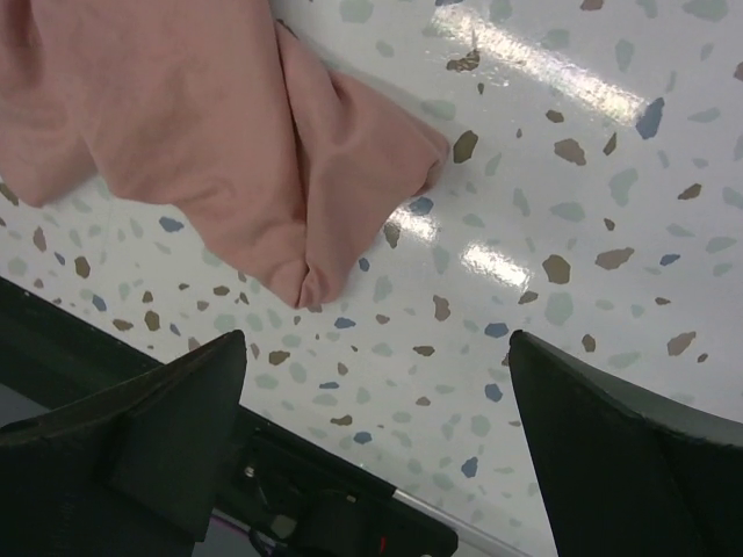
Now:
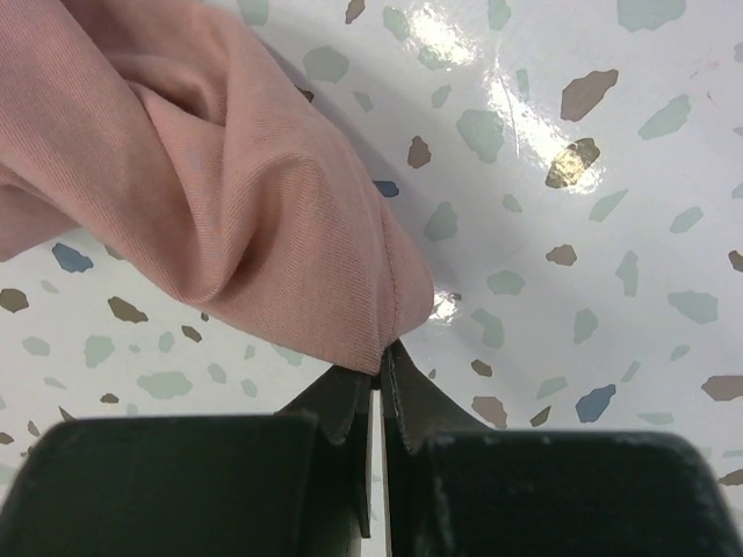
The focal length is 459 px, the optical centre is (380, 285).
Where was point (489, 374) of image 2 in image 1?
[561, 119]
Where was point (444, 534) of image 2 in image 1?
on the gripper
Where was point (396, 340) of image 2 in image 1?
on the gripper
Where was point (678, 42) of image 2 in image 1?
out of view
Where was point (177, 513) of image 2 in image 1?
on the gripper
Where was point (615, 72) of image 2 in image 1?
out of view
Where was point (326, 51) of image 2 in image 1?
out of view
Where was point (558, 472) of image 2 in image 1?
on the gripper
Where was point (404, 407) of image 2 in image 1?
on the gripper
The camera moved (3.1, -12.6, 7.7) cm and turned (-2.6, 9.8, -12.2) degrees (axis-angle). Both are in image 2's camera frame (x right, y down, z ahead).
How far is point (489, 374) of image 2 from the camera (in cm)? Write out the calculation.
Match in image 1: (561, 119)
Lens distortion: small
Corrected for the turn = (561, 119) rotated by (2.6, -9.8, 12.2) degrees = (509, 138)
Parallax in y = 138 - 374 = -236 px
Pixels from centre = 138 - 285 = -147 px
Depth = (focal length * move down - pixels from centre * move ahead) / parallax = (459 * (-12.6) - (-147) * 7.7) / (-236) = (-5783.4 - (-1131.9)) / (-236) = -4651.5 / (-236) = 19.7 cm
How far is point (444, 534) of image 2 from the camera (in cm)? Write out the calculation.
Match in image 1: it moves with the camera, so can't triangulate
Estimated depth ~ 3.2 cm
